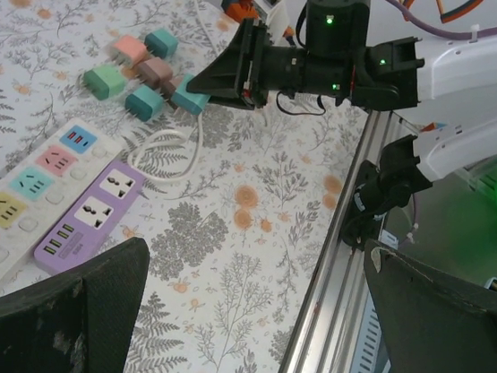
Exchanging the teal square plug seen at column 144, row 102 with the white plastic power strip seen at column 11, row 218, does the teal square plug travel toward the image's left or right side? Left
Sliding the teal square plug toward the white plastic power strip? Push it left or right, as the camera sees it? Left
